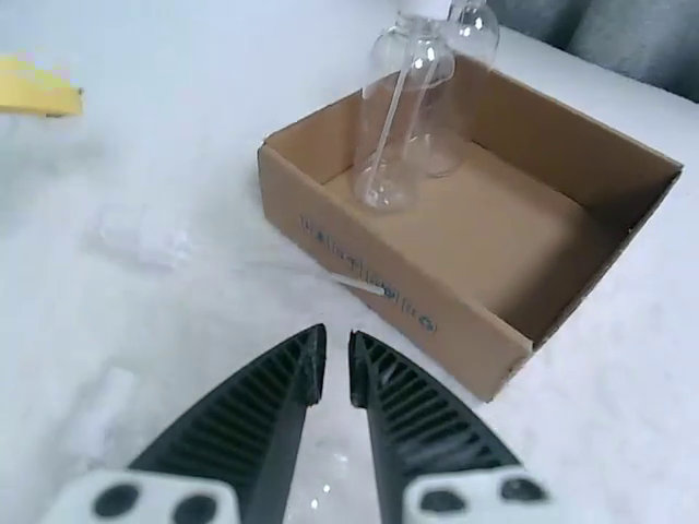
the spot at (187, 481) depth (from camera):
3.0 inches.
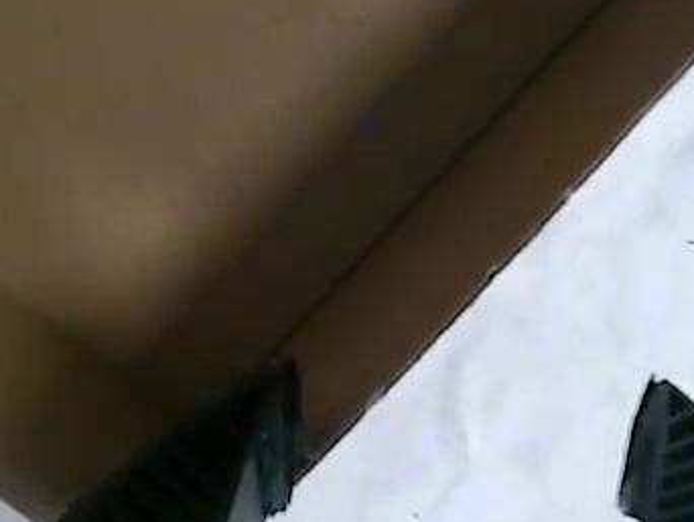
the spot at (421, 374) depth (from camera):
6.8 inches.
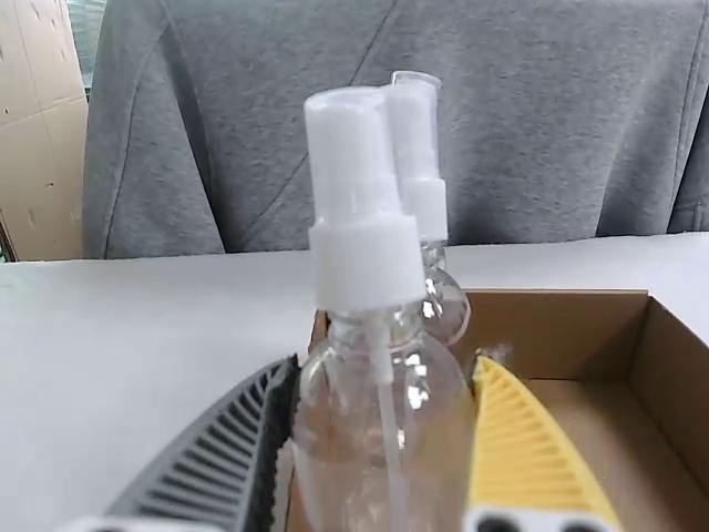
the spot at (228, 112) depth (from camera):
14.4 inches.
